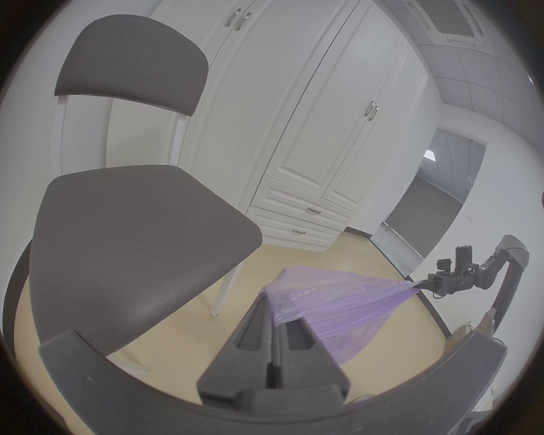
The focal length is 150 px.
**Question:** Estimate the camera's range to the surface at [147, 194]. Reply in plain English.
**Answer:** The surface at [147, 194] sits 0.226 m from the camera.

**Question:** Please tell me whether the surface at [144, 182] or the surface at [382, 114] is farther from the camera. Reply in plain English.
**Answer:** From the camera's viewpoint, the farther of the surface at [144, 182] and the surface at [382, 114] is the surface at [382, 114].

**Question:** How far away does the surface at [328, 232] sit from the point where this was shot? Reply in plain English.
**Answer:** From the lens, the surface at [328, 232] is about 1.098 m away.

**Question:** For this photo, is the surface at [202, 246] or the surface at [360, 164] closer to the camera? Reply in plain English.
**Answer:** Of the two, the surface at [202, 246] and the surface at [360, 164], the one nearest the camera is the surface at [202, 246].

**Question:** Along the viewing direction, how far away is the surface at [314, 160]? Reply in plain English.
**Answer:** From the viewpoint of this photo, the surface at [314, 160] is 0.733 m away.

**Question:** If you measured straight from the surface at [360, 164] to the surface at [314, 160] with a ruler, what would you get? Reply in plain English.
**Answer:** The straight-line distance between the surface at [360, 164] and the surface at [314, 160] is 0.346 m.

